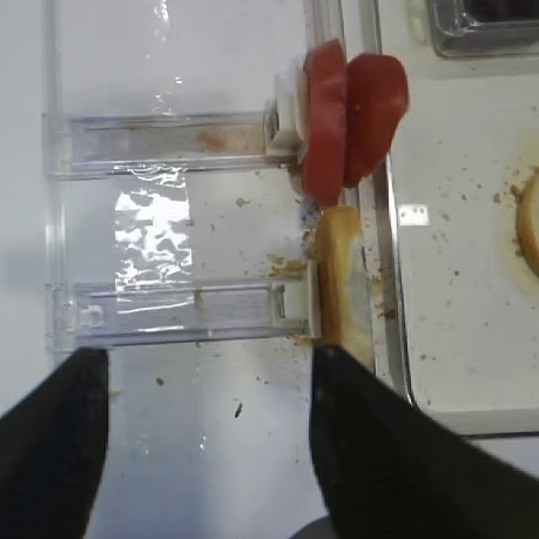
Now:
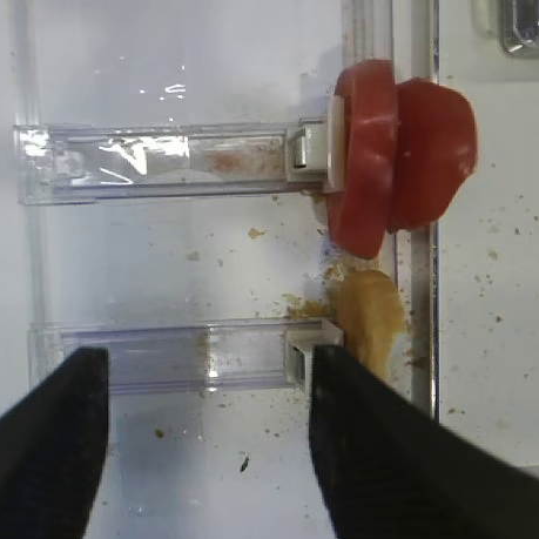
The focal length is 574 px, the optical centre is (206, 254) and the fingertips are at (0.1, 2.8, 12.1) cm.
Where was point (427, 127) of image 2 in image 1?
[370, 85]
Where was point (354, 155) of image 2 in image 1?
[314, 112]
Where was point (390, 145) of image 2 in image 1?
[342, 100]
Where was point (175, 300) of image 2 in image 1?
[175, 260]
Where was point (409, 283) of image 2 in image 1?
[376, 244]
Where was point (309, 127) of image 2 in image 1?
[279, 98]
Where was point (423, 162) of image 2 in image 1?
[369, 112]
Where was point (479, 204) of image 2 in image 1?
[429, 175]
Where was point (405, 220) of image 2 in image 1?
[361, 164]
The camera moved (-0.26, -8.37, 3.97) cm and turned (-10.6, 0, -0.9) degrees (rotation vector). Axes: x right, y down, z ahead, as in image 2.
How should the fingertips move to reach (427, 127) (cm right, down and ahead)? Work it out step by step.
In image 1: (370, 85)
Lens distortion: small
With the camera's turn undone = (370, 85) rotated by (10.6, 0, 0.9) degrees = (386, -36)
Shift in y = -36 - 127 = -163 px
Pixels from centre = -36 - 254 = -290 px
Depth = (focal length × move down - pixels from centre × move ahead) / shift = (574 × (-8.37) - (-290) × 3.97) / (-163) = (-4804.38 - (-1151.3)) / (-163) = -3653.08 / (-163) = 22.4 cm
Right of the camera = (x - centre x) × depth / focal length = (427 - 206) × 22.4 / 574 = 8.6 cm
Down from the camera = (y - centre y) × depth / focal length = (127 - 254) × 22.4 / 574 = -5.0 cm
Offset = (right, down, depth) - fingertips = (8.6, -5.0, 22.4) - (0.1, 2.8, 12.1) = (8.5, -7.8, 10.3) cm
If I closed now, would that point be between the fingertips? no
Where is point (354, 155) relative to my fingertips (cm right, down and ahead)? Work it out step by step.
In image 1: (314, 112)
Lens distortion: small
With the camera's turn undone = (314, 112) rotated by (10.6, 0, 0.9) degrees = (324, -6)
Shift in y = -6 - 155 = -161 px
Pixels from centre = -6 - 254 = -260 px
Depth = (focal length × move down - pixels from centre × move ahead) / shift = (574 × (-8.37) - (-260) × 3.97) / (-161) = (-4804.38 - (-1032.2)) / (-161) = -3772.18 / (-161) = 23.4 cm
Right of the camera = (x - centre x) × depth / focal length = (354 - 206) × 23.4 / 574 = 6.0 cm
Down from the camera = (y - centre y) × depth / focal length = (155 - 254) × 23.4 / 574 = -4.0 cm
Offset = (right, down, depth) - fingertips = (6.0, -4.0, 23.4) - (0.1, 2.8, 12.1) = (5.9, -6.8, 11.3) cm
If I closed now, would that point be between the fingertips? no
